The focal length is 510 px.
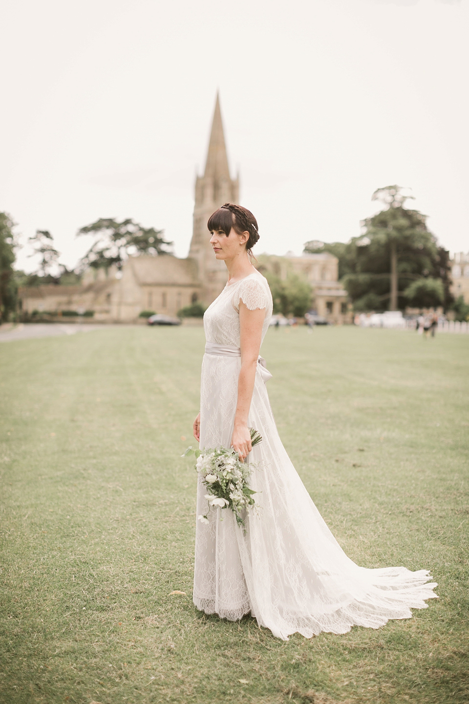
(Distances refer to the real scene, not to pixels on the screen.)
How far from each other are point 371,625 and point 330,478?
2.75 meters

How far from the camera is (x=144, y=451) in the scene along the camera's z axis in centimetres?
688

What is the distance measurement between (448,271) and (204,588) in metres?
73.4

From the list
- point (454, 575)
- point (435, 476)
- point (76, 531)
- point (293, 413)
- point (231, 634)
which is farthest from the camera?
point (293, 413)

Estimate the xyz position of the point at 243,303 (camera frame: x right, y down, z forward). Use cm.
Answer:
(5, -26, 275)

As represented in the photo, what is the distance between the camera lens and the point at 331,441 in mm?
7336

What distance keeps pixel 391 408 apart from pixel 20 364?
43.0 feet

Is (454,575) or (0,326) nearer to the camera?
(454,575)

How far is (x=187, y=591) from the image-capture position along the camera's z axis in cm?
338

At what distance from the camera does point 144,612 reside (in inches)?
123

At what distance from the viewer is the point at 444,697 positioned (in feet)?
7.80

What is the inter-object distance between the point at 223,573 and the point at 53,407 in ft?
26.2

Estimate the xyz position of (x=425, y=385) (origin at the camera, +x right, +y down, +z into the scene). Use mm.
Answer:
(4763, 835, 12852)

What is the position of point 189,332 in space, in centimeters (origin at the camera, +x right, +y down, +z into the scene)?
(-393, -168, 4475)

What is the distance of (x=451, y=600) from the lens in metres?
3.23

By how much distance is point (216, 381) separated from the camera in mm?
2980

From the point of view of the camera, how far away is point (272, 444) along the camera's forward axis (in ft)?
9.96

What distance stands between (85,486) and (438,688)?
3953 mm

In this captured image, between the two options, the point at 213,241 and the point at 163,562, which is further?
the point at 163,562

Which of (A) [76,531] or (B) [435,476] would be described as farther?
(B) [435,476]

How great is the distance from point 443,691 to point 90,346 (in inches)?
972

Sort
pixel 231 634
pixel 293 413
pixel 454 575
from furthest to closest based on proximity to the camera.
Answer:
pixel 293 413
pixel 454 575
pixel 231 634

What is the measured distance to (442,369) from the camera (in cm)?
1638
